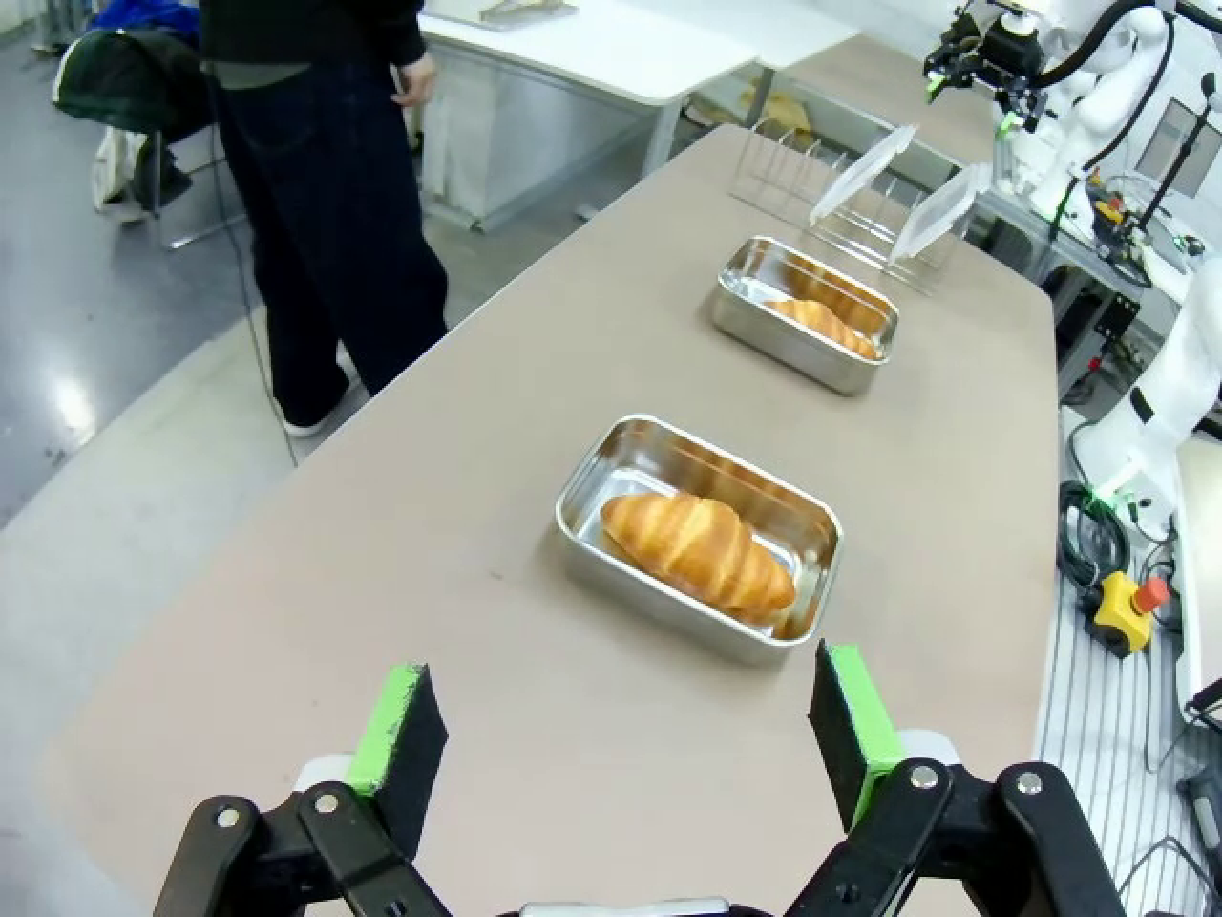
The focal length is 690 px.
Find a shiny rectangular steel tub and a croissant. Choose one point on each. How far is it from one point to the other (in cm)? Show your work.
Shiny rectangular steel tub: pixel (642, 457), depth ≈ 50.8 cm
Croissant: pixel (684, 539), depth ≈ 45.7 cm
Offset across the image ≈ 6.1 cm
Depth offset = 50.8 − 45.7 = 5.1 cm
Straight-line distance = √(offset across the image² + depth offset²) = √(6.1² + 5.1²) = 8.0 cm
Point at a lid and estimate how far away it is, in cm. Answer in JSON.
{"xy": [965, 190], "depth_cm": 71.8}
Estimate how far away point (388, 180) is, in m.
0.886
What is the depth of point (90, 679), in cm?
108.2
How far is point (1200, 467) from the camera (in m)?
0.912
